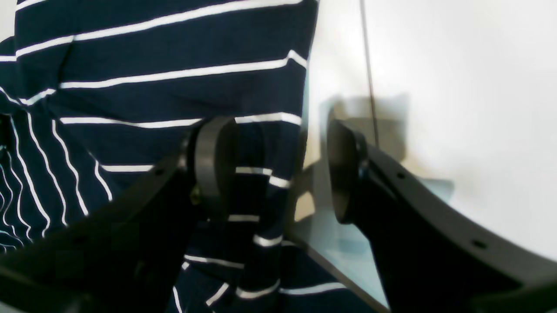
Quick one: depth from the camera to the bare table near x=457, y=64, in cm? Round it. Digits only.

10

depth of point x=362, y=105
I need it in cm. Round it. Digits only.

11

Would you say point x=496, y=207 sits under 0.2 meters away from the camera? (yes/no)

yes

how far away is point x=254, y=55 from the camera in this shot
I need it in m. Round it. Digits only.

0.11

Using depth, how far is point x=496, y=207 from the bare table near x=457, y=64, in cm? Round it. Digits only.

7

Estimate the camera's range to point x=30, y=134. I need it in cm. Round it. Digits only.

18

